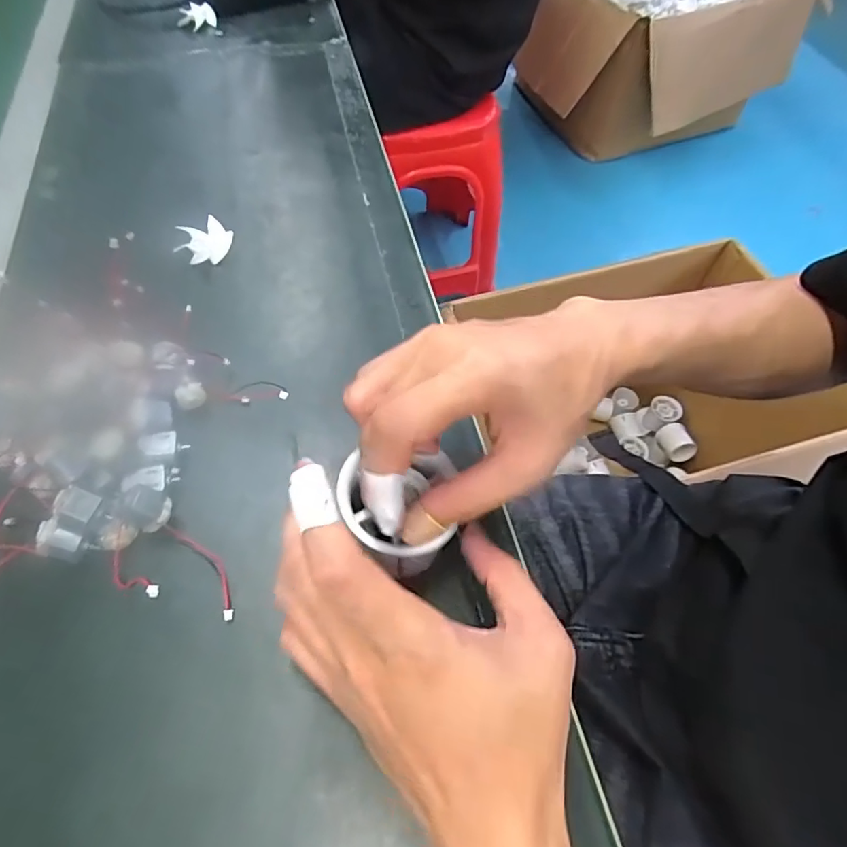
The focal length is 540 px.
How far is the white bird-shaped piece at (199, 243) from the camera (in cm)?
39.8
